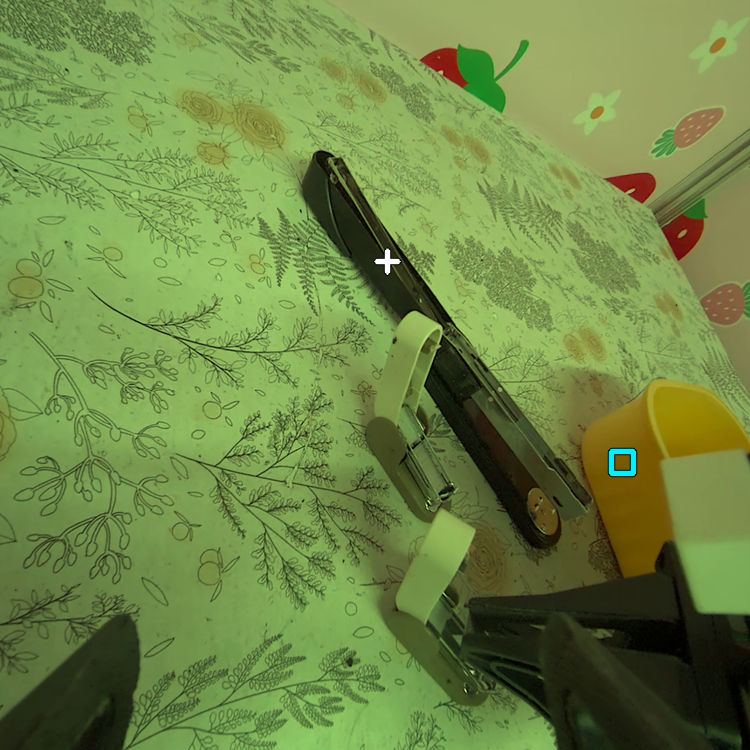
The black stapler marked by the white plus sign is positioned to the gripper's right.
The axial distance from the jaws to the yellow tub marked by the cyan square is 19.9 cm.
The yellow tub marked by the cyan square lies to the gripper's right.
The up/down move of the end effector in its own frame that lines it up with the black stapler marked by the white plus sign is 2.2 cm up.
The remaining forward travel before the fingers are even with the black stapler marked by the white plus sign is 23.5 cm.
